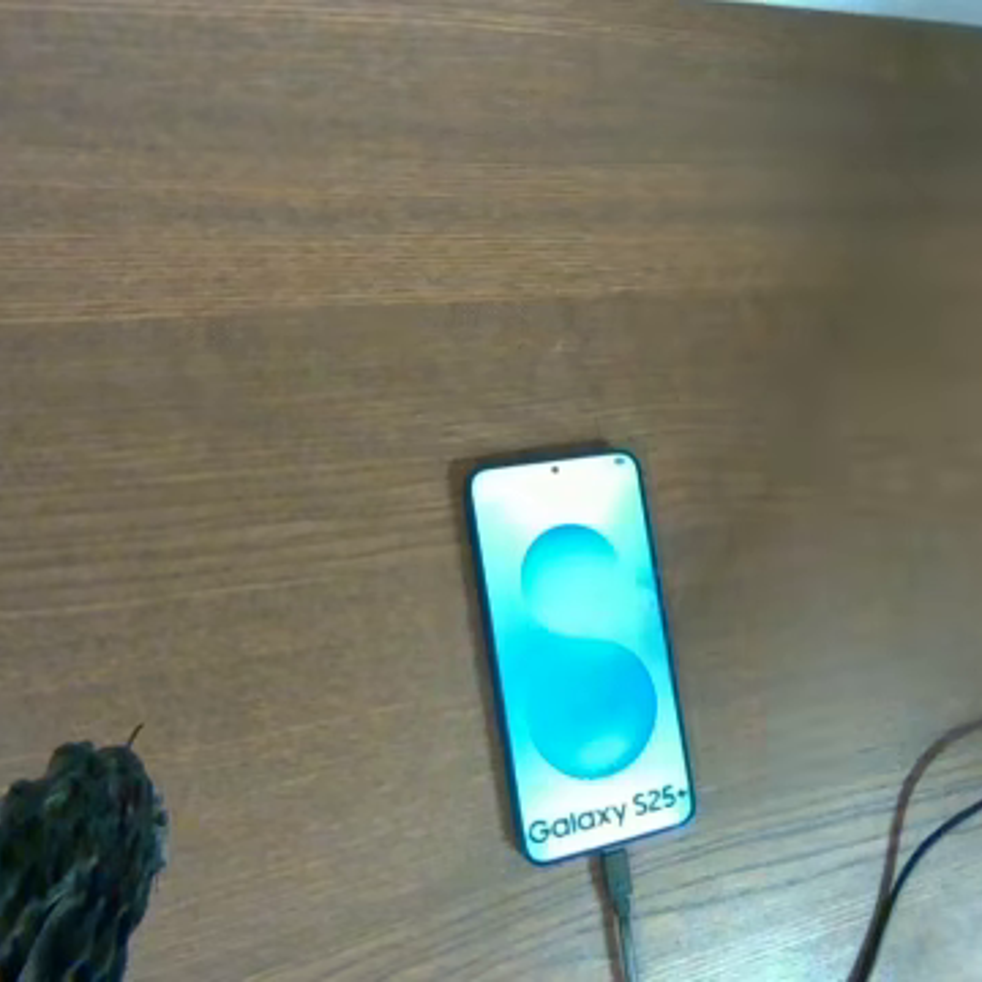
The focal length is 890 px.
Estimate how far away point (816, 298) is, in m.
0.437
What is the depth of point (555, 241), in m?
0.390
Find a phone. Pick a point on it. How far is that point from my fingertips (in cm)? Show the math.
Where the fingertips would meet: at (584, 806), depth ≈ 9.5 cm
Phone: at (568, 792), depth ≈ 35.1 cm
Forward = object depth - fingertip depth = 35.1 - 9.5 = 25.6 cm
Right of the fingertips ≈ -0.9 cm
Down from the fingertips ≈ 8.5 cm
Distance = sqrt(forward^2 + right^2 + down^2) = sqrt(25.6^2 + (-0.9)^2 + 8.5^2) = 27.0 cm
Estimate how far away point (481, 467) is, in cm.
36.5
